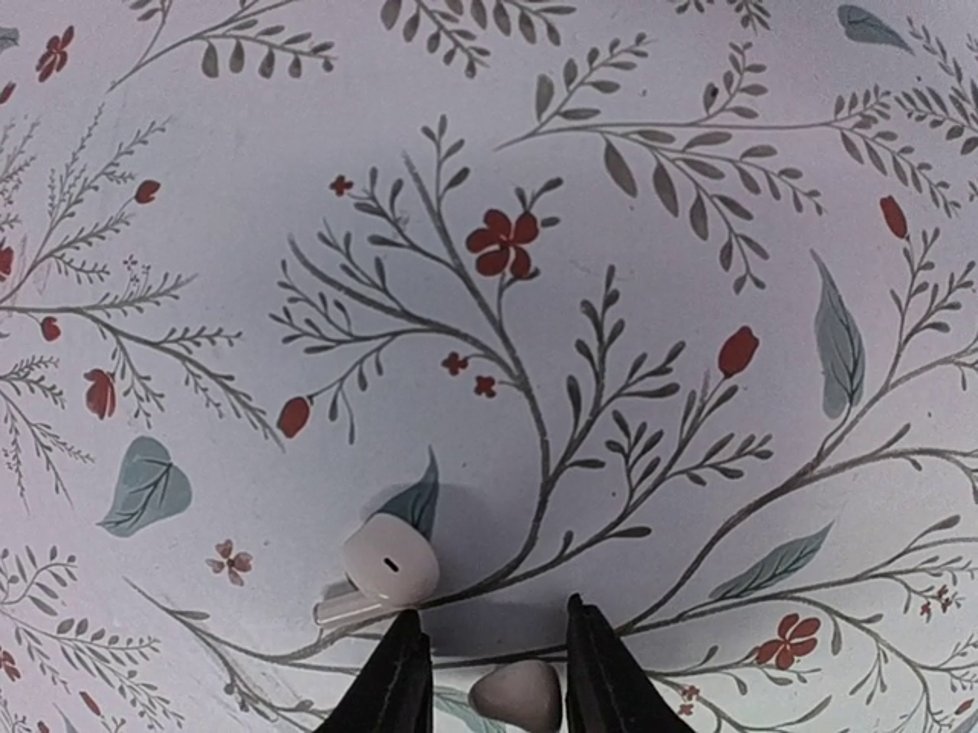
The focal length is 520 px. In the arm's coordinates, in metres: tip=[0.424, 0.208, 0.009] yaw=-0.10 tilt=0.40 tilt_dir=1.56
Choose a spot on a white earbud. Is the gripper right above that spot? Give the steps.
White earbud: pixel (388, 558)
Going straight down, the gripper lands at: (497, 626)
Offset right in the picture ≈ -0.020 m
Offset up in the picture ≈ 0.017 m
Picture right, in the arm's axes = (cos(yaw), sin(yaw)) = (cos(-0.10), sin(-0.10)) = (0.995, -0.100)
Picture up, in the arm's axes = (-sin(yaw), cos(yaw)) = (0.100, 0.995)
Move = offset right · picture right + offset up · picture up = -0.020 · (0.995, -0.100) + 0.017 · (0.100, 0.995) = (-0.018, 0.019) m
Goal = tip + move = (0.424, 0.208) + (-0.018, 0.019) = (0.406, 0.227) m
Distance to move = √((-0.018)² + 0.019²) = 0.026 m
Lined up (within 0.02 m)? 0.026 ≥ 0.02, so no
